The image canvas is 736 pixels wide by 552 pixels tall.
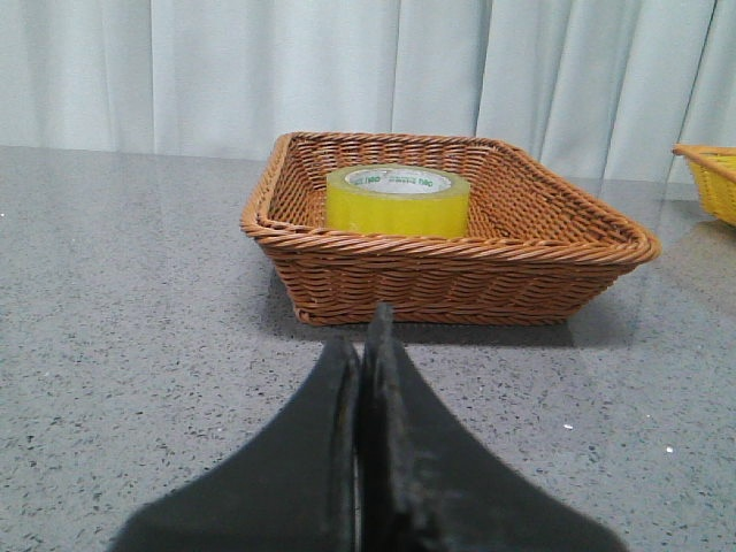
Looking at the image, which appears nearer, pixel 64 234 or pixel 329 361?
pixel 329 361

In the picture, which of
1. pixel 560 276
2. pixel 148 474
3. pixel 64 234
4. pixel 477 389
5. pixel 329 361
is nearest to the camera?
pixel 329 361

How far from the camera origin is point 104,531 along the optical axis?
0.645ft

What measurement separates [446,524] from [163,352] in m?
0.278

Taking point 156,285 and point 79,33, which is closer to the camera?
point 156,285

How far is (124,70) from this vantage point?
28.34 inches

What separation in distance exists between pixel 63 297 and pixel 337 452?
339 millimetres

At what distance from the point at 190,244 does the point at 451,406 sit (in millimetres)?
272

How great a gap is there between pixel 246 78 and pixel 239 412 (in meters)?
0.567

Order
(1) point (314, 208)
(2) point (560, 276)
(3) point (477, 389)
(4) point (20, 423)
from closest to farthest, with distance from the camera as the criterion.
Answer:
(4) point (20, 423) → (3) point (477, 389) → (2) point (560, 276) → (1) point (314, 208)

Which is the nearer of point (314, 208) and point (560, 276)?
point (560, 276)

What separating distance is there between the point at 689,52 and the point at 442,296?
0.631 m

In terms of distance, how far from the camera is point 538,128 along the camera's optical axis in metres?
0.774

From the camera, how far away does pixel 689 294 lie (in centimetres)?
42.5

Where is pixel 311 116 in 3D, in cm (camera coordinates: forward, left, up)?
(75.7, 7.8, 17.9)

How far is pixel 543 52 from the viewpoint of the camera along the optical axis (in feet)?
2.415

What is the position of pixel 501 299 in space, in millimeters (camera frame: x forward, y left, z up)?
(330, -78, -29)

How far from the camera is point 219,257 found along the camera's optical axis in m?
0.436

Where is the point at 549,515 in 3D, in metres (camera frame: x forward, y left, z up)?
(0.061, -0.019, -0.028)

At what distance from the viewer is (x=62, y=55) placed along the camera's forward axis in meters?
0.717

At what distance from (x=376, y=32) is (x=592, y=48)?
0.285 meters

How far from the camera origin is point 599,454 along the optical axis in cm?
25.0

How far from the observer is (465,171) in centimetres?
61.0
